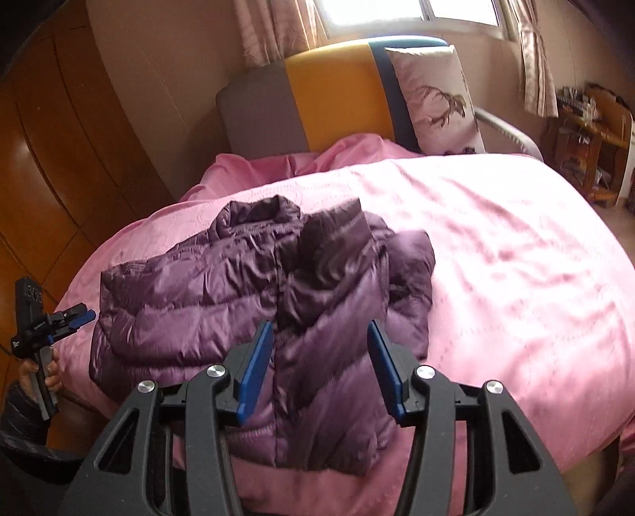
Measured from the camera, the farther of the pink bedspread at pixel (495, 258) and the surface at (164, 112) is the surface at (164, 112).
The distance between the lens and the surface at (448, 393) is 6cm.
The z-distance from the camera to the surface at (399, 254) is 24cm.
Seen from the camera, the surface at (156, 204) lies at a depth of 143cm.
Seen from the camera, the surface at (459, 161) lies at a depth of 42cm.
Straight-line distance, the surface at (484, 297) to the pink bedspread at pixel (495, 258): 7cm.
